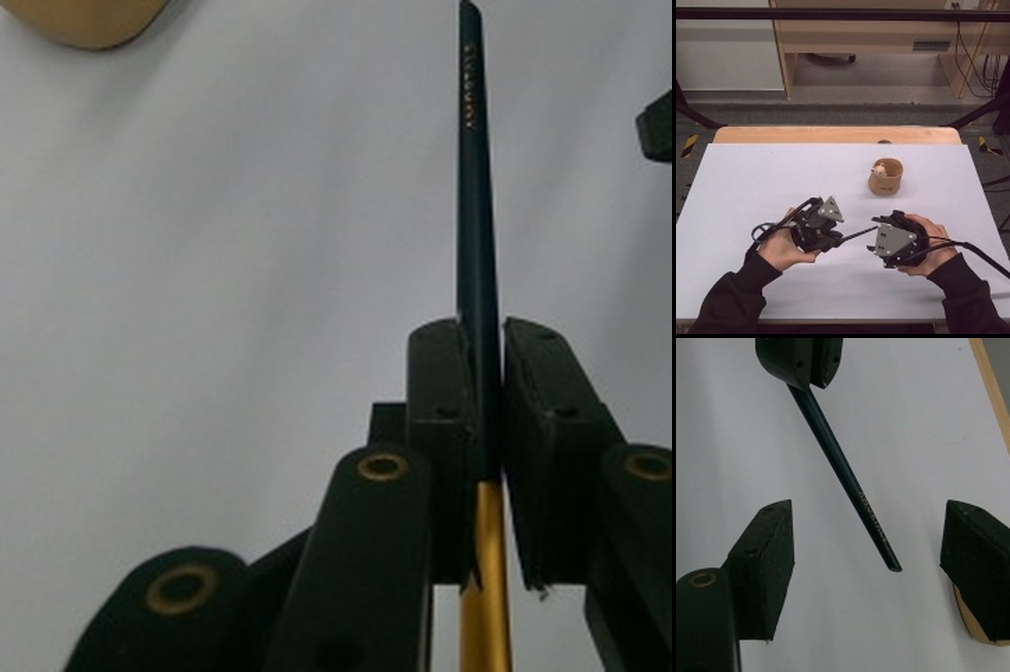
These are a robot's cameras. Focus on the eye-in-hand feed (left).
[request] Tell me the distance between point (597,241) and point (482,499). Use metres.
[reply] 0.155
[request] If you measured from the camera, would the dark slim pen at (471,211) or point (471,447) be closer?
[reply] point (471,447)
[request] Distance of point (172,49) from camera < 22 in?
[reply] yes
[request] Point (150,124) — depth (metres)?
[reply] 0.246
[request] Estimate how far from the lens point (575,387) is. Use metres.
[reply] 0.077
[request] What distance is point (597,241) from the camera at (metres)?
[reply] 0.207
